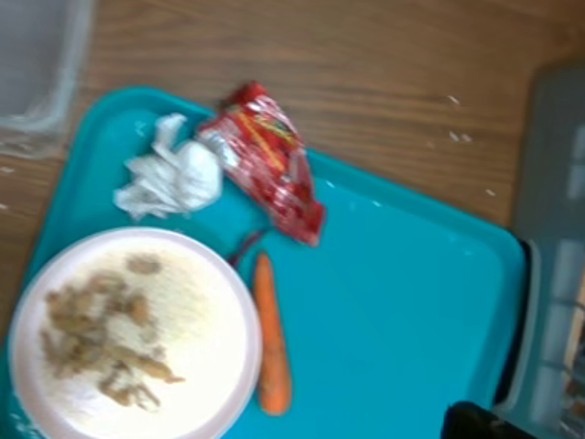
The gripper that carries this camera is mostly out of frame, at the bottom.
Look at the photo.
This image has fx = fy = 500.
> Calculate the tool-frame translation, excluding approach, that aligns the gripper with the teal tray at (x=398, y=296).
Right by 6.2 in, down by 6.3 in.
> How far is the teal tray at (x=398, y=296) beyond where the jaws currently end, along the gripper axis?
11.8 in.
